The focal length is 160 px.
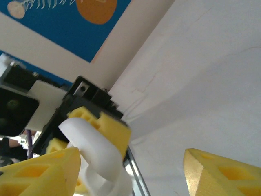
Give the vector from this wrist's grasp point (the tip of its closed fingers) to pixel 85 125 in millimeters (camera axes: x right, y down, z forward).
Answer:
(-31, -16, 13)

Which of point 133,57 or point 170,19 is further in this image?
point 133,57

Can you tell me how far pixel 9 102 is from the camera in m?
0.127

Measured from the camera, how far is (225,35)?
1.323 ft

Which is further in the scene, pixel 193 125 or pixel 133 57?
pixel 133 57

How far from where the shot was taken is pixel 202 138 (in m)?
0.350

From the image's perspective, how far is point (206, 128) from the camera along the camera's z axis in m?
0.352

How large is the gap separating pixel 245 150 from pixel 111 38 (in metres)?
0.606

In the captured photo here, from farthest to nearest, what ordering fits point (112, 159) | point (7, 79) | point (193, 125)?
point (193, 125) > point (7, 79) > point (112, 159)

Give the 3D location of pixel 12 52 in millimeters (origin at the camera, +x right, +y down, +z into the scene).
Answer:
(-438, -170, 595)

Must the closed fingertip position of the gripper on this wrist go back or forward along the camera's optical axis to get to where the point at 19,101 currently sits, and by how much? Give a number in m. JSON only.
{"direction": "forward", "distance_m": 0.038}

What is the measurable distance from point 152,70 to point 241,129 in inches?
13.26

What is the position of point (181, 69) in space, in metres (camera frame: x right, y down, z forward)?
(0.155, -0.082, 0.472)

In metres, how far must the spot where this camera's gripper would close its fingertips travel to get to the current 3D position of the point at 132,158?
0.417

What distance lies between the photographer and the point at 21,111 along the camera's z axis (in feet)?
0.445

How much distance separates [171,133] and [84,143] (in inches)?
13.90

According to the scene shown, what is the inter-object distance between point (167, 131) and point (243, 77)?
21.2 cm

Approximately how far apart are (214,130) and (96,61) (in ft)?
1.825

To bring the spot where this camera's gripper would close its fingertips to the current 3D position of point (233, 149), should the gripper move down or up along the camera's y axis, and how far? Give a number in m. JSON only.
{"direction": "down", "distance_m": 0.065}

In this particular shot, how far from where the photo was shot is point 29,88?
14.4 centimetres

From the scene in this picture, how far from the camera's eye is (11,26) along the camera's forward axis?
1.816 ft

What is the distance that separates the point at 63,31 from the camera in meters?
0.613

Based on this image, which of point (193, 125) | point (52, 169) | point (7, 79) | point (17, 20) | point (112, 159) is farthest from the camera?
point (17, 20)

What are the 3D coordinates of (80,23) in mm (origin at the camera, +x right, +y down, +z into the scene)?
(-189, -287, 618)

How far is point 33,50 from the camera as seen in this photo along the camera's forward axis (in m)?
0.615

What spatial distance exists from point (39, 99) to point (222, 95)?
0.357 m

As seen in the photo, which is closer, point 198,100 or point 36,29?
point 198,100
